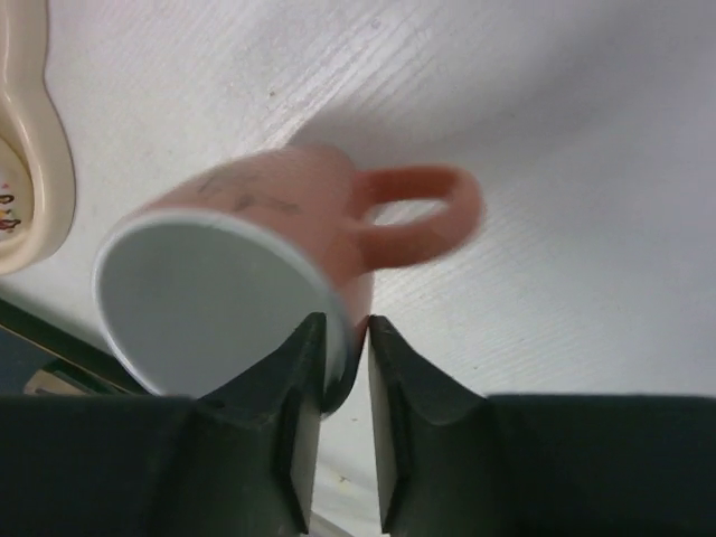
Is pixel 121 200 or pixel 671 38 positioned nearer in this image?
pixel 671 38

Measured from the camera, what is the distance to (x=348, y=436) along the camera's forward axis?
284 millimetres

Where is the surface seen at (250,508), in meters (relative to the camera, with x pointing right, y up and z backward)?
(-0.012, -0.028, -0.050)

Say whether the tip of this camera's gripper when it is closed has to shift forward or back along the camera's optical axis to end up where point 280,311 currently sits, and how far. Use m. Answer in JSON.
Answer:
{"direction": "forward", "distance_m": 0.020}

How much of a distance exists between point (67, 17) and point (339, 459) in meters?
0.289

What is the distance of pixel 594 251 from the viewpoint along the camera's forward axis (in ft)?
0.630

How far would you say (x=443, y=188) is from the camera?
171mm

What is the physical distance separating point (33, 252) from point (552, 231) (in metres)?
0.281

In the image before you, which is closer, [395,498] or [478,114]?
[395,498]

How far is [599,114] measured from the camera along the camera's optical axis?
167 millimetres

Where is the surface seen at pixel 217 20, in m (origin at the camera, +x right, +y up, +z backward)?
(-0.058, 0.104, -0.183)

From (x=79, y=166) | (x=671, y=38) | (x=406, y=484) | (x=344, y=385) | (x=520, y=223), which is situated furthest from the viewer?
(x=79, y=166)

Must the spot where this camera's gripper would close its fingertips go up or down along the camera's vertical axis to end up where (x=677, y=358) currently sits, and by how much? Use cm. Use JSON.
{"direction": "down", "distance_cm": 2.5}

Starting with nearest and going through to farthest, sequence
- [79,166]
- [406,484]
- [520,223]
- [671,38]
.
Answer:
[406,484]
[671,38]
[520,223]
[79,166]

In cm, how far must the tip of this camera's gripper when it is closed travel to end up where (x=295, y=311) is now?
3.0

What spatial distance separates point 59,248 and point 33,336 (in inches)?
2.65

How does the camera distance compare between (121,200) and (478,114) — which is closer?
(478,114)

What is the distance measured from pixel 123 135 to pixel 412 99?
0.145 meters

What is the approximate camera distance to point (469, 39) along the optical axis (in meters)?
0.166

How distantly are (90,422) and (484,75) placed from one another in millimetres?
177

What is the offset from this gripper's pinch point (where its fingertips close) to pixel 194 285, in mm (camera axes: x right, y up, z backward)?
(-53, 12, -4)

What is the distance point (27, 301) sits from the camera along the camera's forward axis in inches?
11.60

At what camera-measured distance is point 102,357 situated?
29.3cm

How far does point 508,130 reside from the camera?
0.178 meters

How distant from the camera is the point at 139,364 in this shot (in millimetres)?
136

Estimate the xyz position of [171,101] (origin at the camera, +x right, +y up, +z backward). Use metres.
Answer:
(-0.086, 0.078, -0.205)

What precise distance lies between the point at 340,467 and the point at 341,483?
1.8 cm
